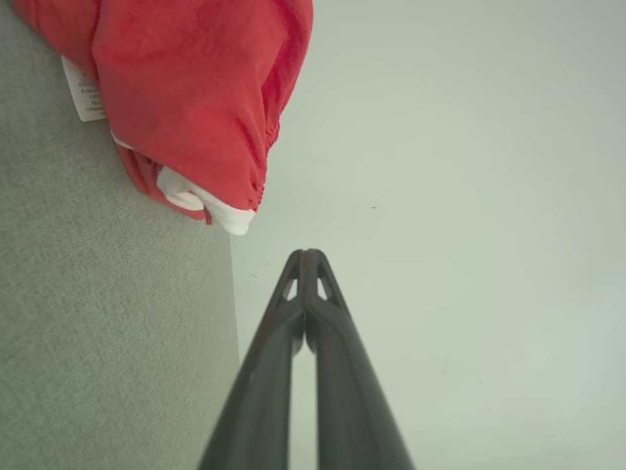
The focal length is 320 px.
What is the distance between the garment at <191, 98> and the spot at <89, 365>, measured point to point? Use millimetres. 143
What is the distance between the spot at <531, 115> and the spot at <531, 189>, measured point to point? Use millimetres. 132
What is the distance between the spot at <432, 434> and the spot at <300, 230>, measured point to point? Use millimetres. 746
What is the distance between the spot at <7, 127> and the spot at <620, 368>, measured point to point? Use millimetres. 1142
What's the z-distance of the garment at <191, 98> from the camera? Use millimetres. 119
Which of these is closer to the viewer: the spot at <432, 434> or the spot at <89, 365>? spot at <89, 365>
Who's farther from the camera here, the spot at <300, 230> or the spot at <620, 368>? spot at <620, 368>
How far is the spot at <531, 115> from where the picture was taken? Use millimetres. 520
